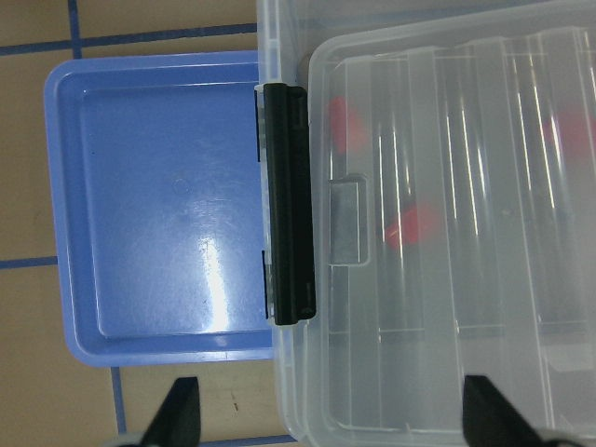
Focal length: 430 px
Depth of pixel x=159, y=154 from the viewer? (Unit: centimeters)
About 48.7 centimeters
Checking: how far is pixel x=44, y=411 from my camera right now? (Unit: centimeters)
About 50.7 centimeters
distance from pixel x=44, y=411 to pixel x=250, y=256? (Unit: centimeters)
About 30.8 centimeters
Please compute the straight-line distance between pixel x=159, y=154 and pixel x=194, y=206. (Unit: centimeters)
About 7.0 centimeters
